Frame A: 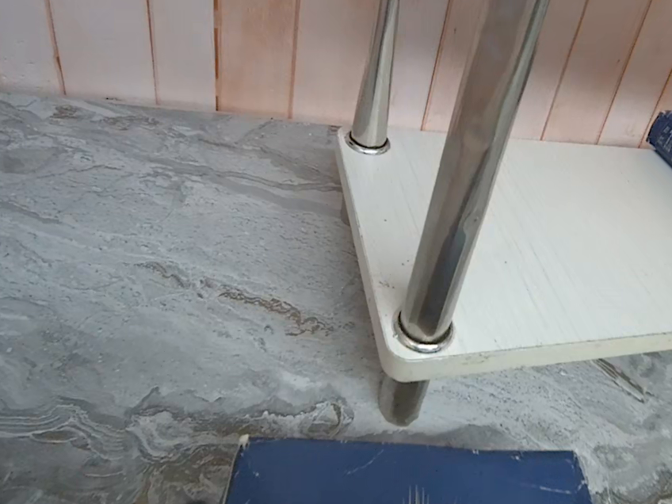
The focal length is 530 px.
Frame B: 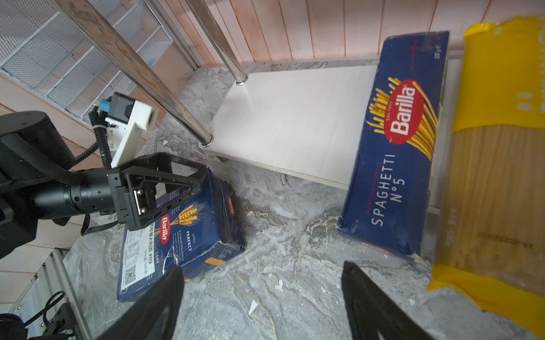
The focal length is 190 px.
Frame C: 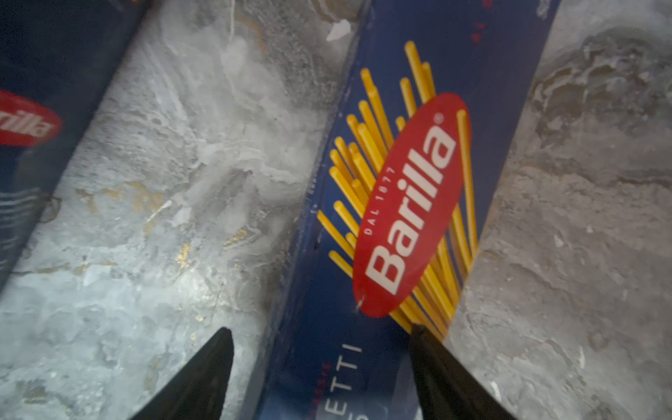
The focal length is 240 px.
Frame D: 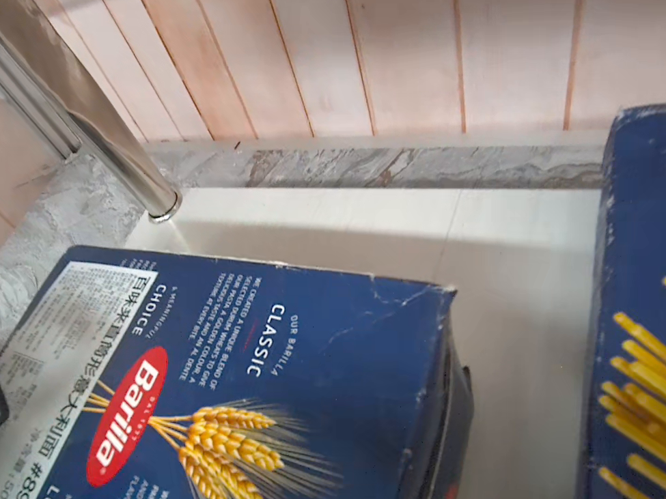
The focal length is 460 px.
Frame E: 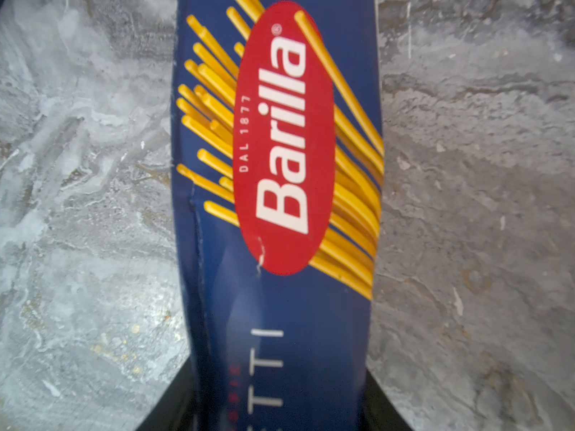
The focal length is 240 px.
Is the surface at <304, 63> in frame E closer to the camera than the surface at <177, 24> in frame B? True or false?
true

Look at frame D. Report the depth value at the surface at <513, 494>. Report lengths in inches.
6.9 inches

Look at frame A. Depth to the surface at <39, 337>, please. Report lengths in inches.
12.9 inches

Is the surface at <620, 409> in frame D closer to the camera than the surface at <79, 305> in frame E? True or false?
false

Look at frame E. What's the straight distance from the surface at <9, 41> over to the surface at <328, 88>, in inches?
7.3 inches

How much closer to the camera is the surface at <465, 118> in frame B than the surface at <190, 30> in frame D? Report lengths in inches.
10.2 inches

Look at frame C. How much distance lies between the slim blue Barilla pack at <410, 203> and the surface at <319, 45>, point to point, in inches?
3.2 inches

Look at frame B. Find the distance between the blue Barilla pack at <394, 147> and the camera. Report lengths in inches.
7.7 inches

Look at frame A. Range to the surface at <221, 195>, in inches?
16.6 inches

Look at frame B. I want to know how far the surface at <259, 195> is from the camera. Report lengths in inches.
14.2 inches

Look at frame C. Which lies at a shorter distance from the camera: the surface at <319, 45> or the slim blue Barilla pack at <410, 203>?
the slim blue Barilla pack at <410, 203>

